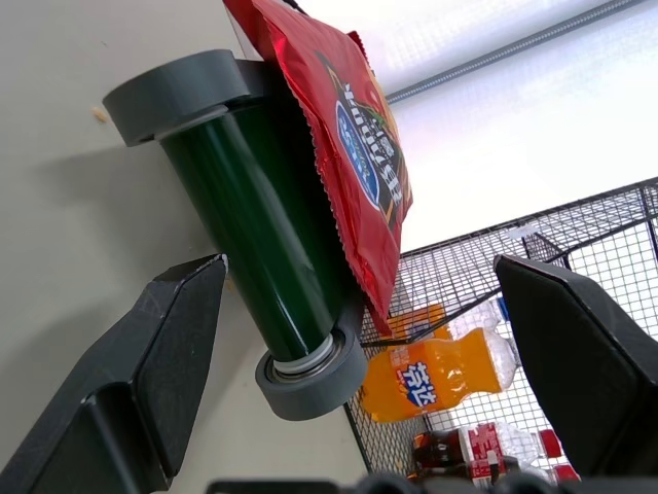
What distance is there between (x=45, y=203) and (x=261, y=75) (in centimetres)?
7.9

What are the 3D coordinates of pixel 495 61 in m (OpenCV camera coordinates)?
(0.309, -0.350, 0.747)

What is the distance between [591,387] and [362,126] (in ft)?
0.470

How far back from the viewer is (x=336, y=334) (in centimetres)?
15.1

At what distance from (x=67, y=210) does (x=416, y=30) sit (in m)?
0.736

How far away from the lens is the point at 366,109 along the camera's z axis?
19.7 centimetres

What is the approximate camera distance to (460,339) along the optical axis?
364 mm

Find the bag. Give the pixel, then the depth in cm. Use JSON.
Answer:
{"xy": [344, 154], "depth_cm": 14.0}

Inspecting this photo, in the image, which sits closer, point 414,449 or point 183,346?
point 183,346

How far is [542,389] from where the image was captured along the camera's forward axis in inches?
3.28

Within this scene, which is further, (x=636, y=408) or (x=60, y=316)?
(x=60, y=316)

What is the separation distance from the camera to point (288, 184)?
136 mm

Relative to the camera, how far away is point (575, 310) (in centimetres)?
7.3

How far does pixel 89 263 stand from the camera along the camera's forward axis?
0.134m

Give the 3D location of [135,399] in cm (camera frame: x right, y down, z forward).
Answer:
(-2.9, 2.3, 6.0)

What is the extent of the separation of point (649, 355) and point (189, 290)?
80mm

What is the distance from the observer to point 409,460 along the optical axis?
1.498ft

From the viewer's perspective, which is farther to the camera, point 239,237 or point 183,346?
point 239,237
